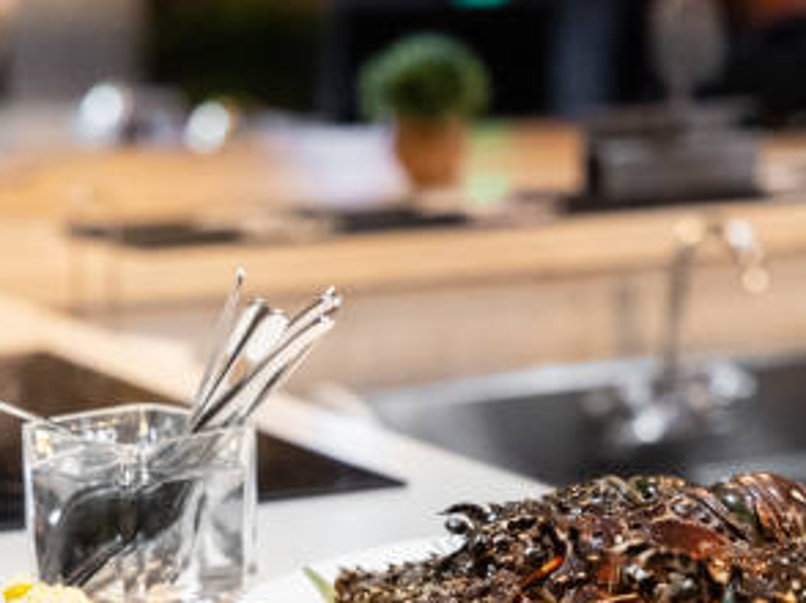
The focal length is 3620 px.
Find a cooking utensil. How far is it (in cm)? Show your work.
Pixel: (209, 412)
Edges: (56, 579), (327, 289)
Span in the image = sqrt((327 - 56)**2 + (579 - 289)**2) = 397 px
Real span ~ 18.4 cm
Distance = focal length * real span / span in the image = 3620 * 18.4 / 397 = 167.8 cm
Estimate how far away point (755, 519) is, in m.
1.63
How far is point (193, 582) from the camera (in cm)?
170.0
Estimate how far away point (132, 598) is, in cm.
167.9
